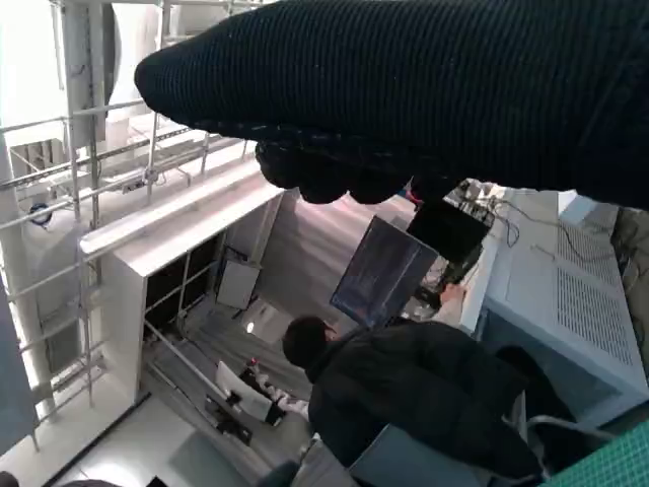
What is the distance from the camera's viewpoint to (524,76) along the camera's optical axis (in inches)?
2.06

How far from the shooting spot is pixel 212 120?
0.075m

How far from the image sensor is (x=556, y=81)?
50 millimetres

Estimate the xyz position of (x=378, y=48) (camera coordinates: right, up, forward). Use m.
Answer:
(0.008, 0.028, 0.058)

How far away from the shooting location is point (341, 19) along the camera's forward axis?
60mm

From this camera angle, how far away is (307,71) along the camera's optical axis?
6.2 cm

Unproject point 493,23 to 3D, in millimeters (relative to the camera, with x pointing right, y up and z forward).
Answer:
(22, 29, 53)

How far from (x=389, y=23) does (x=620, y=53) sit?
0.028m

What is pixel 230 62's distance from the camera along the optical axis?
0.222 ft

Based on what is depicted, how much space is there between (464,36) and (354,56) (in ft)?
0.050

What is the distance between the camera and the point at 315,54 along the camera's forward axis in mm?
61

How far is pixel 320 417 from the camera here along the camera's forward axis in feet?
3.061
